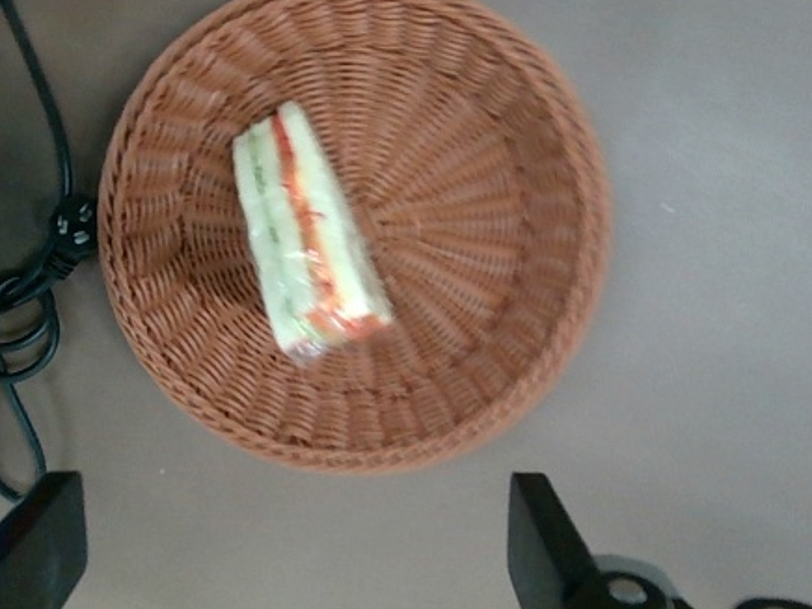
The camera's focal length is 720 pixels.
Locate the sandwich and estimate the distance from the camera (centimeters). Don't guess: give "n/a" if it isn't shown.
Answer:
[306, 252], 37 centimeters
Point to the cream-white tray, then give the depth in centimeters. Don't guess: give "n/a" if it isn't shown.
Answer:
n/a
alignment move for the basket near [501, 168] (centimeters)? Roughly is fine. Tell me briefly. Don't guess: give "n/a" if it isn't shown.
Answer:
Just 10 centimeters to the right and 6 centimeters up.
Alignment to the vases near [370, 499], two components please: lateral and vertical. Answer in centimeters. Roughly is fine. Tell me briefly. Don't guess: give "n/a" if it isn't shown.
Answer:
n/a
